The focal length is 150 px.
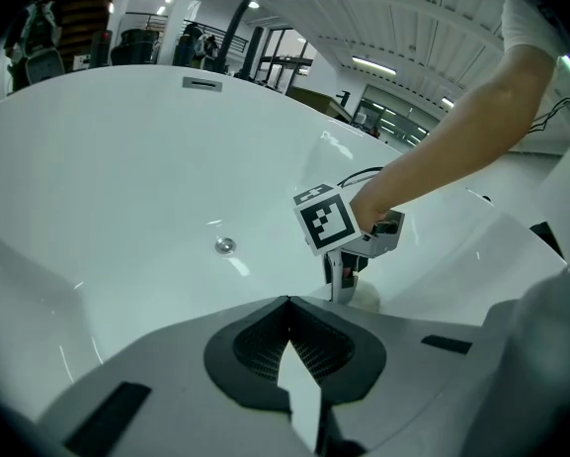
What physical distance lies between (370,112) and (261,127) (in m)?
6.112

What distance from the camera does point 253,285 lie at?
427mm

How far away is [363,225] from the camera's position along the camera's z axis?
19.7 centimetres

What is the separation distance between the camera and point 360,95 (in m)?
3.883

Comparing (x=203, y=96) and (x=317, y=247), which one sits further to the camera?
(x=203, y=96)

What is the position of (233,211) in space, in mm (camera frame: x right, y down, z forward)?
(-197, -66, 553)

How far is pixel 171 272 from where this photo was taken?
346 mm

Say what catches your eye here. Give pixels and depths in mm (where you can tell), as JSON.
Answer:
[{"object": "black faucet", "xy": [236, 20]}, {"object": "drain", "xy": [225, 245], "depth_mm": 478}]

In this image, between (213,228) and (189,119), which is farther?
(213,228)

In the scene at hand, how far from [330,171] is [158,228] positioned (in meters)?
0.786

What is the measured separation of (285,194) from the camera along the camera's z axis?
2.537ft

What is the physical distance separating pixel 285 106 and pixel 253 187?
0.352 metres

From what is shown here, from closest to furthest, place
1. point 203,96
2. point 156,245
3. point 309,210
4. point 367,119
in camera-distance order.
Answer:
1. point 309,210
2. point 203,96
3. point 156,245
4. point 367,119

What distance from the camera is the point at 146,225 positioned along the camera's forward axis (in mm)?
319

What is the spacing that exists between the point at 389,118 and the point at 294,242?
20.241 ft

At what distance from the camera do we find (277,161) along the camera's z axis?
61.7 cm

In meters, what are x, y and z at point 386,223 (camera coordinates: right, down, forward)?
(0.153, -0.008, 0.199)

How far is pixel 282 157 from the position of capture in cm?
62.8
